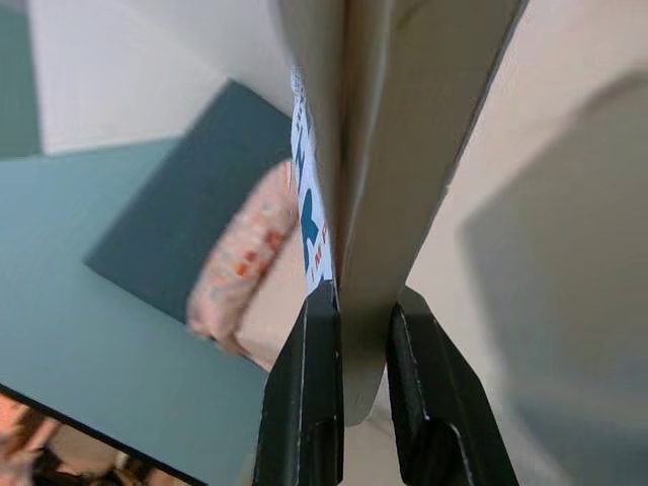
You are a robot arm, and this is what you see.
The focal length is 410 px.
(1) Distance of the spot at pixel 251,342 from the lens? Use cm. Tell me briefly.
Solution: The spot at pixel 251,342 sits 96.9cm from the camera.
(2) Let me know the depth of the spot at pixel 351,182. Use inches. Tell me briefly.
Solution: From where the picture was taken, the spot at pixel 351,182 is about 2.6in away.
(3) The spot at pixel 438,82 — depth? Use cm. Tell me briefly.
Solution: The spot at pixel 438,82 appears at a camera distance of 6.2cm.
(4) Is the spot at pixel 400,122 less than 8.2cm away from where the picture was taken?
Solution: yes
